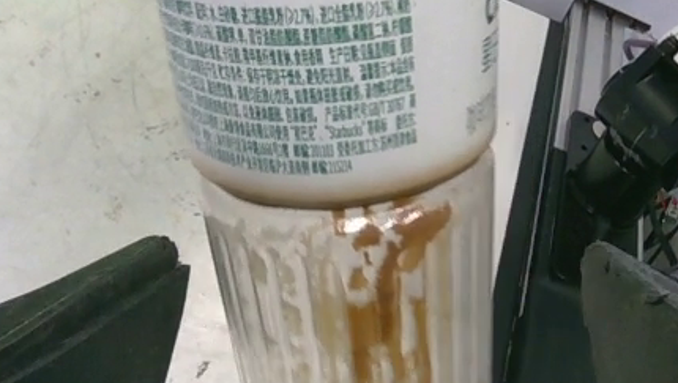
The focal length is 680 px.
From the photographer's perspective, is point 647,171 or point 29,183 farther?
point 647,171

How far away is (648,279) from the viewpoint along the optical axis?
0.360 ft

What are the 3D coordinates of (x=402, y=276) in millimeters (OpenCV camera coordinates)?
(10, 13, 106)

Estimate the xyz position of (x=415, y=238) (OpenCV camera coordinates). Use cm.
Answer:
(1.2, 0.7, 10.4)

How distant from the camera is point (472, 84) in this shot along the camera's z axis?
10.0 centimetres

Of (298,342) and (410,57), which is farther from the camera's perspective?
(298,342)

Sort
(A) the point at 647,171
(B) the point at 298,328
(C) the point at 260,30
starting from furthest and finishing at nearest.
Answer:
(A) the point at 647,171, (B) the point at 298,328, (C) the point at 260,30

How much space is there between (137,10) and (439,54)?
52.5 cm

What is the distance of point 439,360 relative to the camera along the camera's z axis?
11.7 cm

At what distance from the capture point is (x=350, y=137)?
9.6cm

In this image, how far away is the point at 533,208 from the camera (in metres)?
0.539

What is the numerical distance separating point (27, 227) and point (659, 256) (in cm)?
46.8

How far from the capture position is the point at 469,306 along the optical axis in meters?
0.117

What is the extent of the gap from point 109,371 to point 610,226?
48.8 centimetres

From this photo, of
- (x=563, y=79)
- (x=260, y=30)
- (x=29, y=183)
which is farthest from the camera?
(x=563, y=79)

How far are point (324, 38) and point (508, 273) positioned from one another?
0.430m

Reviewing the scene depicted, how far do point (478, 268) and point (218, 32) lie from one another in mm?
58

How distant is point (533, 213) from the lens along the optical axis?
1.757 feet

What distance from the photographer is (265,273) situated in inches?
4.29

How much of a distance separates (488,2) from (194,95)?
0.045 metres

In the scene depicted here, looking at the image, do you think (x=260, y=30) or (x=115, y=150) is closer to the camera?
(x=260, y=30)

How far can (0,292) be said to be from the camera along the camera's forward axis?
1.311 ft

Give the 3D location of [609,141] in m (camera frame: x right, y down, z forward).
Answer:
(0.205, -0.038, 0.499)
